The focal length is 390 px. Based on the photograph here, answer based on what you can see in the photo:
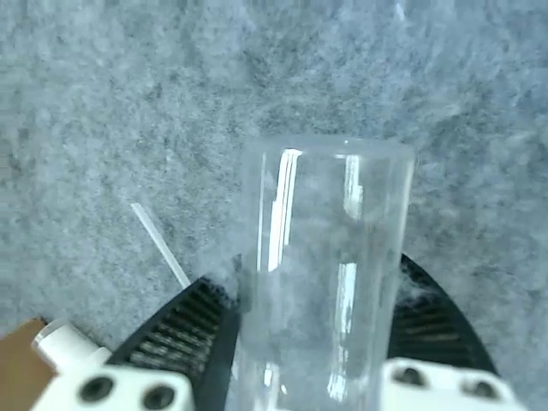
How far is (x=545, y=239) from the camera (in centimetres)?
11.5

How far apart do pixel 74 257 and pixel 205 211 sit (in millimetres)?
71

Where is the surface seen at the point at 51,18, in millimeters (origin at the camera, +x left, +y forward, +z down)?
(81, 141, -68)

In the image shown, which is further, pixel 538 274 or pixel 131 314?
pixel 131 314

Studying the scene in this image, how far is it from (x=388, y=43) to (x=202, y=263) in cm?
10.2

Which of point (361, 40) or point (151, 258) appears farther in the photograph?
point (151, 258)

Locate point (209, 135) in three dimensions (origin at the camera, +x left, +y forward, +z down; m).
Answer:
(0.023, 0.137, -0.024)

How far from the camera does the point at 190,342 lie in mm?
93

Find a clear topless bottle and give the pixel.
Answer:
[321, 274]

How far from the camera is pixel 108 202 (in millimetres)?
158

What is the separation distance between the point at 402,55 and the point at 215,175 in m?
0.073

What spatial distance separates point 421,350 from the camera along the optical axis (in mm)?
86

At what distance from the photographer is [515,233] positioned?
11.8 cm

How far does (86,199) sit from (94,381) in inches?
3.96

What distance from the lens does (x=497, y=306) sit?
125mm

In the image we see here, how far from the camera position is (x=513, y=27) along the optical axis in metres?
0.103

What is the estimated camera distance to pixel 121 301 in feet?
0.564

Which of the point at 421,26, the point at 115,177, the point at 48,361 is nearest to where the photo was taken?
the point at 421,26
